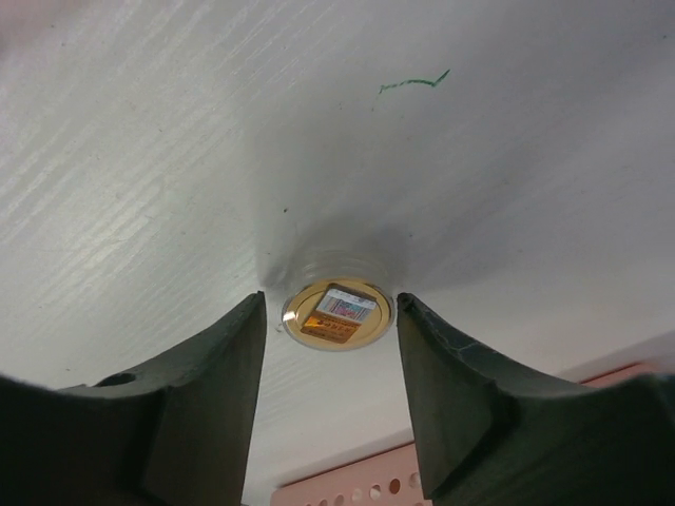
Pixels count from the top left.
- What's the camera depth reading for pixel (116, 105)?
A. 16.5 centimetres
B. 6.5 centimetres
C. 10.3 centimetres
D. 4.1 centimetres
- C
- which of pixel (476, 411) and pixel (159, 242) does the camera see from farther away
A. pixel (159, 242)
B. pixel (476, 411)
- A
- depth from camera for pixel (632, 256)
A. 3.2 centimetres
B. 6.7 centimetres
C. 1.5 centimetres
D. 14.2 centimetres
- D
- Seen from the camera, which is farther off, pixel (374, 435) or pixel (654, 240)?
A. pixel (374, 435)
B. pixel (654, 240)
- A
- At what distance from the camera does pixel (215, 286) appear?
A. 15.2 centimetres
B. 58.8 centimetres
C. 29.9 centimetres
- A
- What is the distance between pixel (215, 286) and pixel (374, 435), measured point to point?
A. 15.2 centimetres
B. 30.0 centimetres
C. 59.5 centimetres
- A
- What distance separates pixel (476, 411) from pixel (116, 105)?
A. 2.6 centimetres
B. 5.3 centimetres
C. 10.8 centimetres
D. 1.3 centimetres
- C
